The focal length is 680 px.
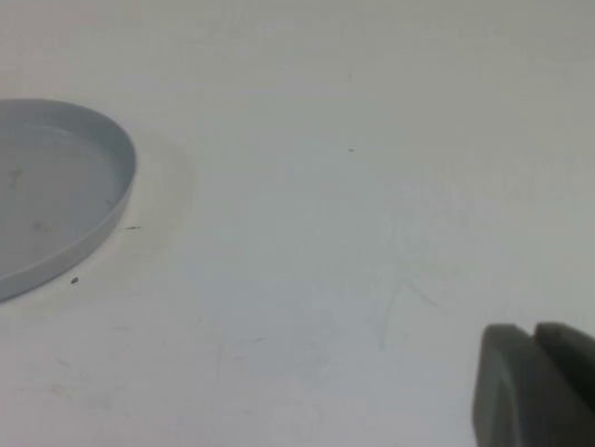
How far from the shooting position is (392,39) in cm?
55.5

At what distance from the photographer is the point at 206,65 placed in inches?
20.32

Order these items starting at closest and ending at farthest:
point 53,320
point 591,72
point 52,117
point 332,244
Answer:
point 53,320 → point 332,244 → point 52,117 → point 591,72

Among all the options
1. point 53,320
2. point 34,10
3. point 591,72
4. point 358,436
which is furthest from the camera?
point 34,10

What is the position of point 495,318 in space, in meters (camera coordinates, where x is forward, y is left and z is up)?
(0.317, -0.091, -0.044)

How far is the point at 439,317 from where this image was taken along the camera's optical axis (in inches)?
12.45

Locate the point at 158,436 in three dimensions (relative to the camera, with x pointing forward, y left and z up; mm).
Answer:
(263, 54, -83)

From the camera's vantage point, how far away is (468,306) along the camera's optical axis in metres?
0.322

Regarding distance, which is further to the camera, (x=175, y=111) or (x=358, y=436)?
(x=175, y=111)

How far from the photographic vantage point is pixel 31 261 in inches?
13.36

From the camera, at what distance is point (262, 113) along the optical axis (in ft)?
1.514

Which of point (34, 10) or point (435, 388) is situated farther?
point (34, 10)

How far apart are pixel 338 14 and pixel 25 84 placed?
10.44 inches

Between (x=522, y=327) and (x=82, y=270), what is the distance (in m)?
0.212

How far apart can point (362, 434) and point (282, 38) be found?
0.372 m

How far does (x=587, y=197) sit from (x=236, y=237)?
0.198 metres

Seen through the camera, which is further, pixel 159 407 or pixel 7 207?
pixel 7 207

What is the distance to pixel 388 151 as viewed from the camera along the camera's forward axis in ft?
1.398

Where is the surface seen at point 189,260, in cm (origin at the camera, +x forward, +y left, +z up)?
(34.4, 5.5, -1.9)

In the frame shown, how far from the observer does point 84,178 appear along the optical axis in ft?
1.299

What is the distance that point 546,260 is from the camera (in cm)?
34.9

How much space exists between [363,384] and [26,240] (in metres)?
0.190

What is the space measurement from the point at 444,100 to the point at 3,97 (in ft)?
1.001
